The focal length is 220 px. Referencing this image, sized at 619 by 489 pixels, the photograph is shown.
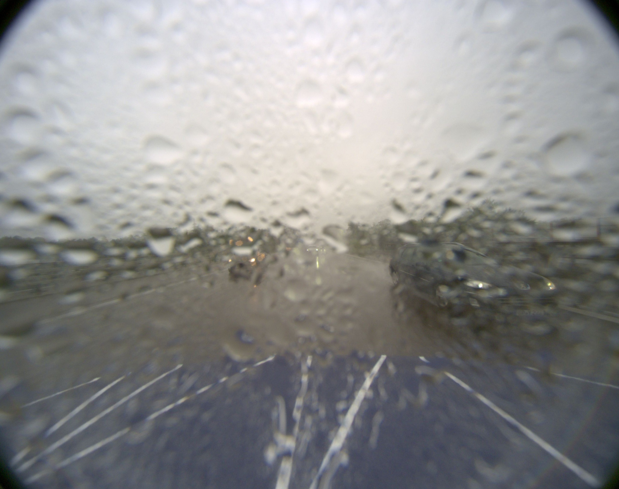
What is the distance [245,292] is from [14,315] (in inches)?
235

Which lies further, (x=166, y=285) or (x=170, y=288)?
(x=166, y=285)

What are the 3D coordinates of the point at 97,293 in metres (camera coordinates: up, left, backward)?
(-1.81, 8.31, -8.47)

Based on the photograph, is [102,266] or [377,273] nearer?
[377,273]

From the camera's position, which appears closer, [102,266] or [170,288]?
[170,288]

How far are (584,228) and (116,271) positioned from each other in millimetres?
38841

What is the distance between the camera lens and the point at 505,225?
1409 inches

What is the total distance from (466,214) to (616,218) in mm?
19867

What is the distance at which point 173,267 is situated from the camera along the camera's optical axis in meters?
17.0

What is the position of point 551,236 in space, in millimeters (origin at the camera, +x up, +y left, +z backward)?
(1195, -27374, -24764)

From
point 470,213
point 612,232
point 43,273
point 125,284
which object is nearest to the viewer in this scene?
point 43,273

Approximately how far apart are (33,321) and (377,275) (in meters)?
10.4

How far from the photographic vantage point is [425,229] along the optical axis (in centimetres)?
5816

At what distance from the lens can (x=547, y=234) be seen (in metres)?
25.3

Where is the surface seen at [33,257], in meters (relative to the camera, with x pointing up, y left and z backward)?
(-2.05, 51.01, -39.97)

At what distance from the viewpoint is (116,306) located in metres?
6.45

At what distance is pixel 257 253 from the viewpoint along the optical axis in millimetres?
14578

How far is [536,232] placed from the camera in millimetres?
26398

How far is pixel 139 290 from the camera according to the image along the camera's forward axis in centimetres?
887

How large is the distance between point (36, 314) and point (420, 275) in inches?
414

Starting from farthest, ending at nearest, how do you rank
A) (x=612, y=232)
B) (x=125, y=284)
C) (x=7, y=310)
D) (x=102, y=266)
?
(x=612, y=232) > (x=102, y=266) > (x=125, y=284) > (x=7, y=310)

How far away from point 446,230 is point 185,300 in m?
54.1

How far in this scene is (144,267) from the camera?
12.5 m
